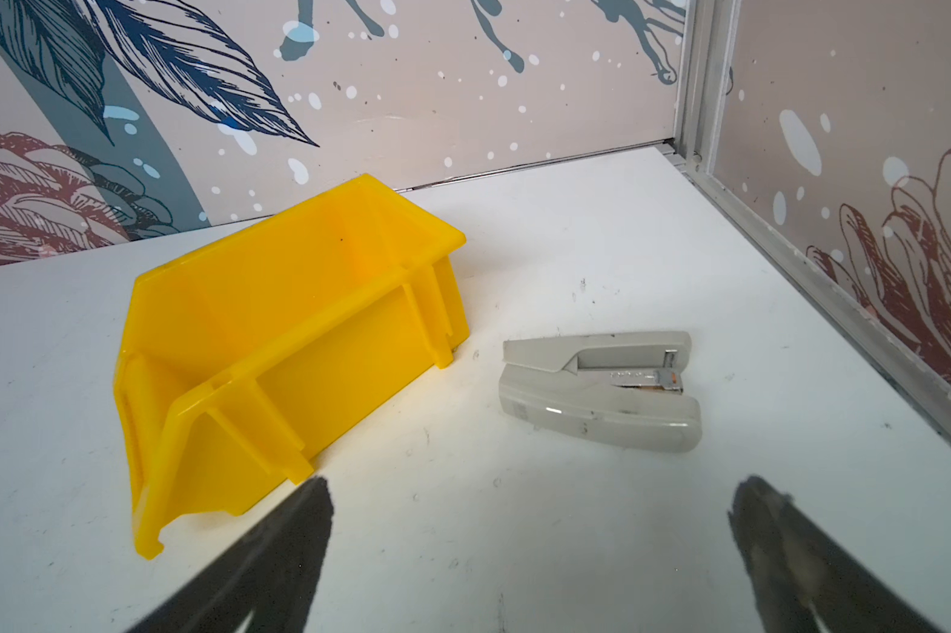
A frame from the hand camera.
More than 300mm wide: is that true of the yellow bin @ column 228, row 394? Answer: no
